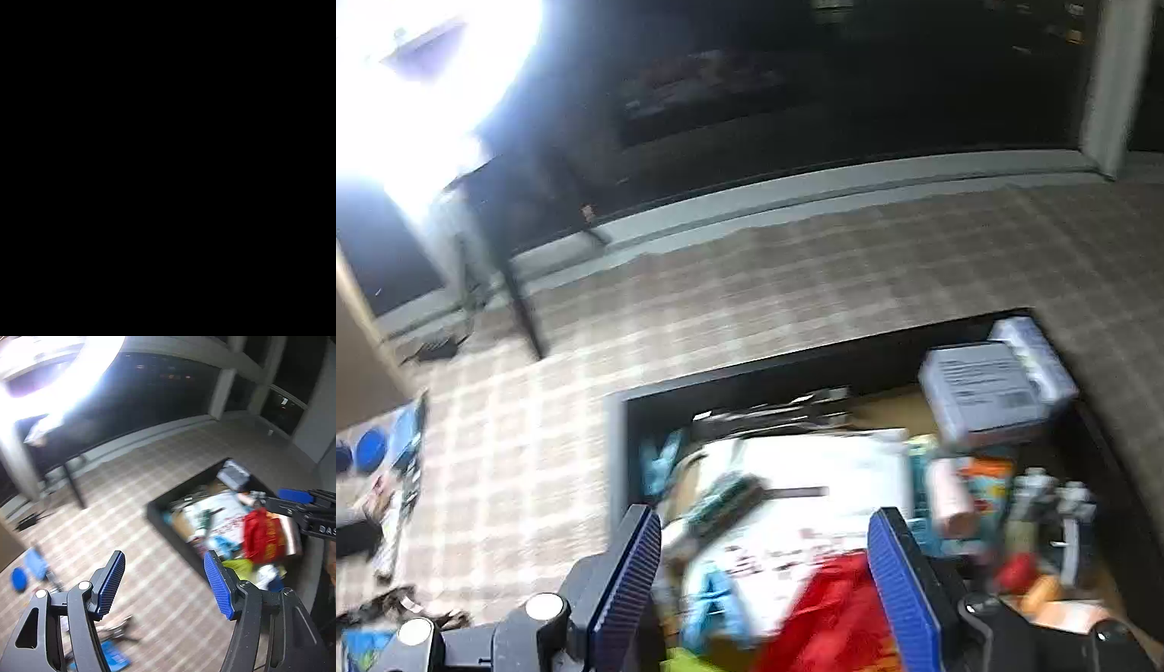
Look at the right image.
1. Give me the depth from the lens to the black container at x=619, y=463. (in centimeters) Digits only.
29
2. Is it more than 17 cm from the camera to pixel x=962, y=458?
Yes.
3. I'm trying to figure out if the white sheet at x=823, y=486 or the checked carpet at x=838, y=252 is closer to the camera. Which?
white sheet
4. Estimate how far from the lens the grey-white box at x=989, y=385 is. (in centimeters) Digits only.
28
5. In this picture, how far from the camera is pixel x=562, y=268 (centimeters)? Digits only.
52
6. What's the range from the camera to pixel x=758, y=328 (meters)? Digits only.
0.42
